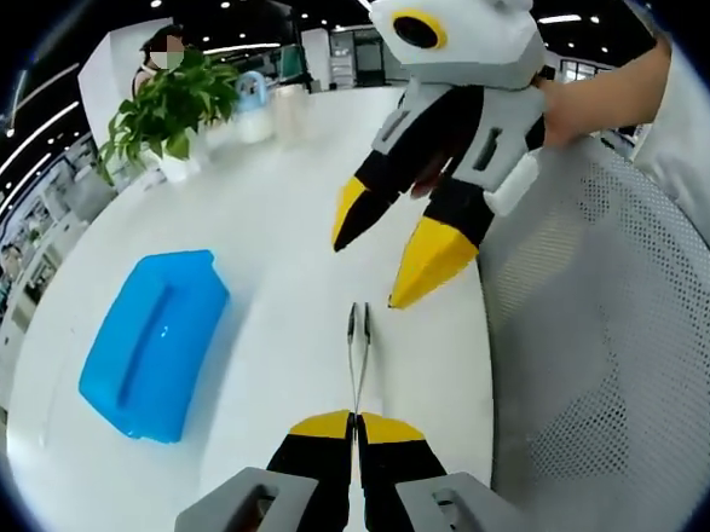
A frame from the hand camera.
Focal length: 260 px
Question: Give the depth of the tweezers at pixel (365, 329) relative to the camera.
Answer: About 195 mm.

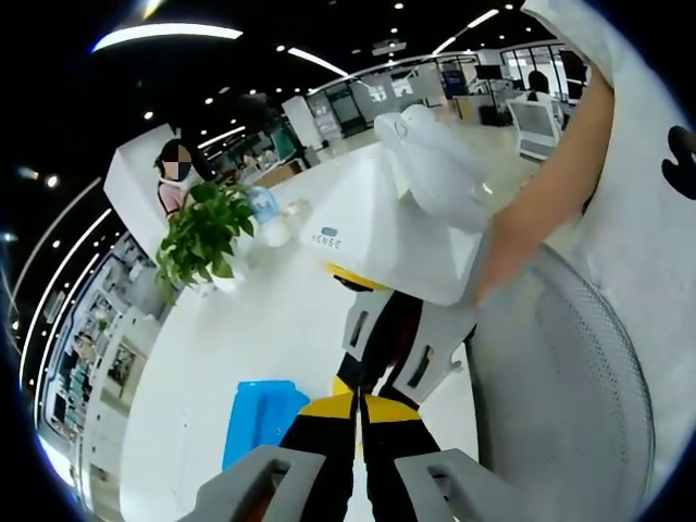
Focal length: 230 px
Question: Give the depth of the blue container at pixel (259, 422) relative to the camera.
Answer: About 308 mm.

